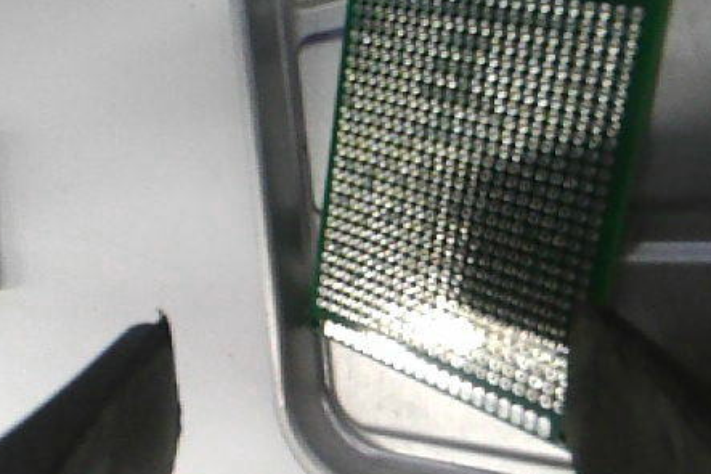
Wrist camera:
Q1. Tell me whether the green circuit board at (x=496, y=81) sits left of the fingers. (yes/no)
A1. no

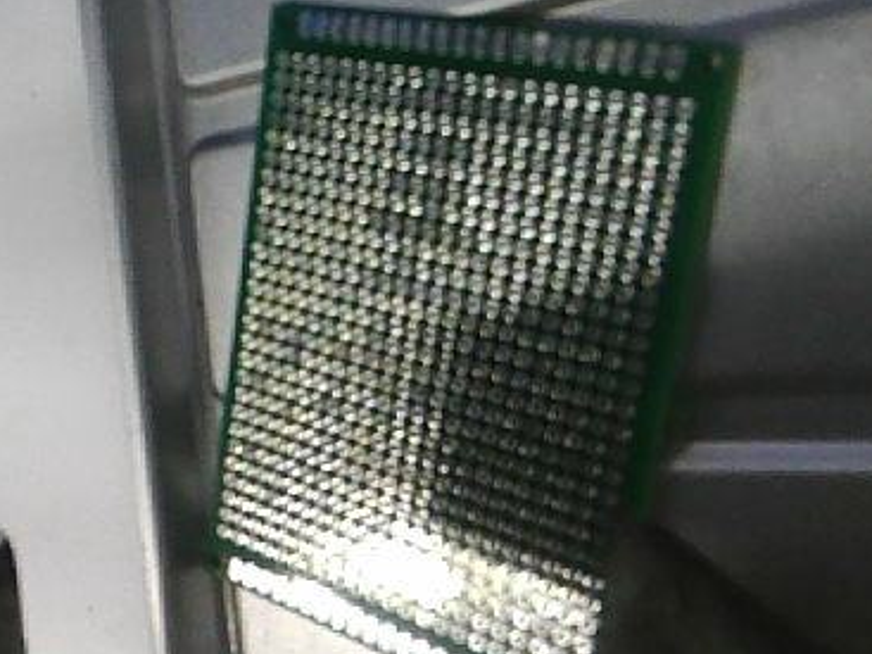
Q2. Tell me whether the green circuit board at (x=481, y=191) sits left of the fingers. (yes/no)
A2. no

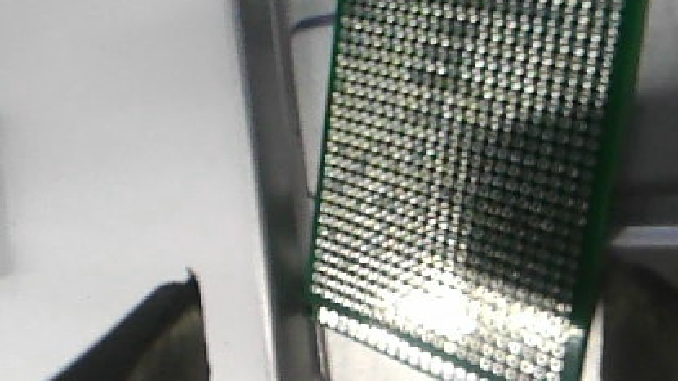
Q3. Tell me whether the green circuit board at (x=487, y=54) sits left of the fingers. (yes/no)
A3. no

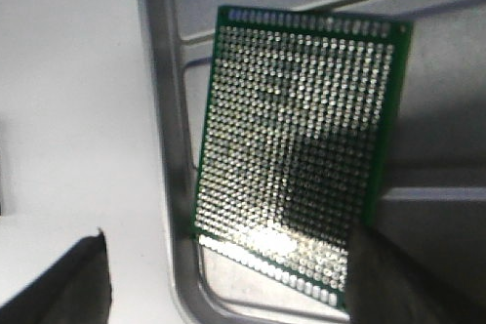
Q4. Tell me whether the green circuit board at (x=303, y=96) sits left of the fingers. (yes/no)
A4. no

